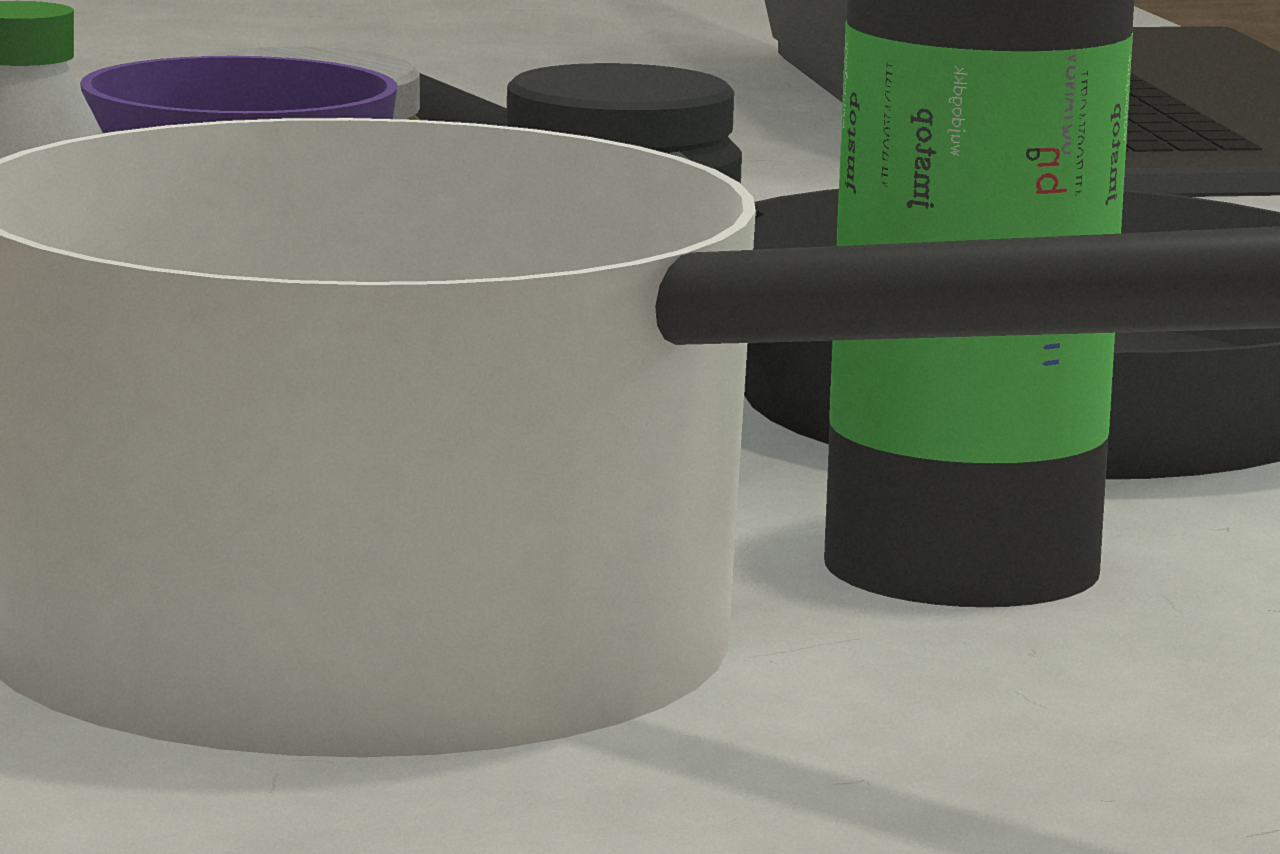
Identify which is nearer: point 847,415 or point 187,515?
point 187,515

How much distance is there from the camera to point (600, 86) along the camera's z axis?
3.861 ft

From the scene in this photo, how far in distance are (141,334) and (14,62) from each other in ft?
0.64

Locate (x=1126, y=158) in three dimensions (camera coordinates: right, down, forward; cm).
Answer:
(19.4, -10.7, 162.3)

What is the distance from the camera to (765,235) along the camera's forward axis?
1.36 meters

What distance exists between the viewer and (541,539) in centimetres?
95.7

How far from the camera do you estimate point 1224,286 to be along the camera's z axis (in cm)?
87.4

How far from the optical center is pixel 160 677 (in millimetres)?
961

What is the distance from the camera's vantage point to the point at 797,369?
1.22m

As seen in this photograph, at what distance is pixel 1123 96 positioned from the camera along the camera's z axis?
1.07m

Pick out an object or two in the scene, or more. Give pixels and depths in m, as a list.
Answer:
- pot (434, 424): 0.938 m

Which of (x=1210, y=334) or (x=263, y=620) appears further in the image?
(x=1210, y=334)

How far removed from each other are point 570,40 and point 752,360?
701 mm

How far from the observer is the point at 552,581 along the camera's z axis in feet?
3.15

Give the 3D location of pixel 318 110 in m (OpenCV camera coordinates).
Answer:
(-0.090, -0.088, 1.137)

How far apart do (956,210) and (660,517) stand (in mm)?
134

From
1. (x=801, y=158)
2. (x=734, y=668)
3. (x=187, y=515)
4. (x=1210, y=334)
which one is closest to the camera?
(x=187, y=515)

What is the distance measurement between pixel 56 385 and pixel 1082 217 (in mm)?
279
